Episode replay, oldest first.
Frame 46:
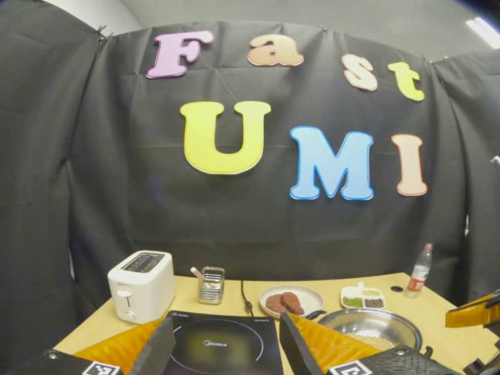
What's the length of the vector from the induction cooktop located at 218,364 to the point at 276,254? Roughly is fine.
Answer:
597 mm
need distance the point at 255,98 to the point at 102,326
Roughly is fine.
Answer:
1036 mm
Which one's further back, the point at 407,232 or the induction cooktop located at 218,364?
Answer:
the point at 407,232
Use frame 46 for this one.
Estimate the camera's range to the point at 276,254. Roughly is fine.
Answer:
889 mm
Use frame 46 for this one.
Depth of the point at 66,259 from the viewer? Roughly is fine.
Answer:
672 mm
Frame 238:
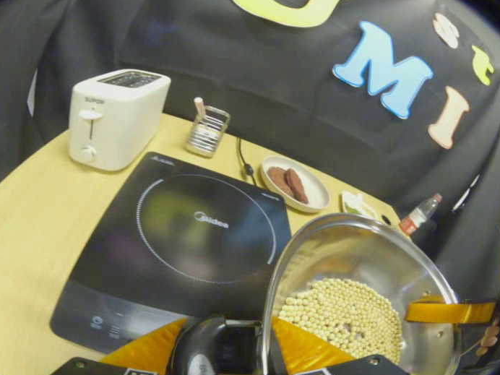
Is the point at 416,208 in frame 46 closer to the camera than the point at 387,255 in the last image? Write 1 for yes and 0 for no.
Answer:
0
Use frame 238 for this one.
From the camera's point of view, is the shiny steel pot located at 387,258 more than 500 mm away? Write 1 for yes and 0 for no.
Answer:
0
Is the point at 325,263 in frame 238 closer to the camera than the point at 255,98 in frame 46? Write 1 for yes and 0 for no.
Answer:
1
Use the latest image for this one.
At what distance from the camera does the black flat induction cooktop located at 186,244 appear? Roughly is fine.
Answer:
267 mm
